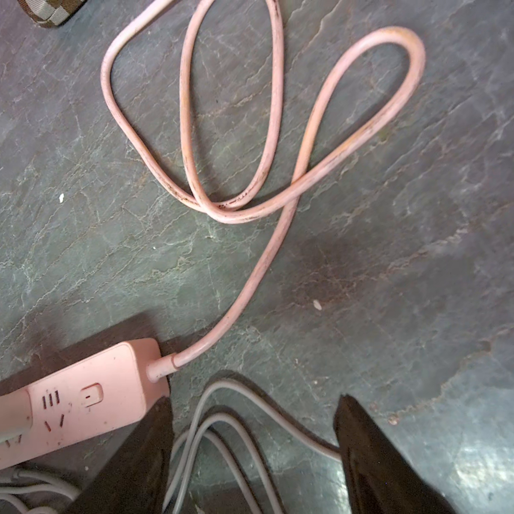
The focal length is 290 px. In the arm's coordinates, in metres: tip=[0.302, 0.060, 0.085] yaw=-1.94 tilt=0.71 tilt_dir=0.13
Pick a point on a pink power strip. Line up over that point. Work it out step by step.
Pink power strip: pixel (98, 395)
Going straight down, the gripper lands at: (304, 366)
Offset right in the picture: about -0.121 m
Offset up in the picture: about -0.020 m
Picture right, in the arm's axes = (cos(yaw), sin(yaw)) = (cos(-1.94), sin(-1.94)) = (-0.361, -0.933)
Picture up, in the arm's axes = (-sin(yaw), cos(yaw)) = (0.933, -0.361)
Move = offset right * picture right + offset up * picture up = -0.121 * (-0.361, -0.933) + (-0.020) * (0.933, -0.361) = (0.025, 0.120) m
Goal = tip + move = (0.302, 0.060) + (0.025, 0.120) = (0.327, 0.180) m
Distance to move = sqrt(0.025^2 + 0.120^2) = 0.123 m
Lined up to begin with (within 0.02 m)? 0.123 >= 0.02, so no
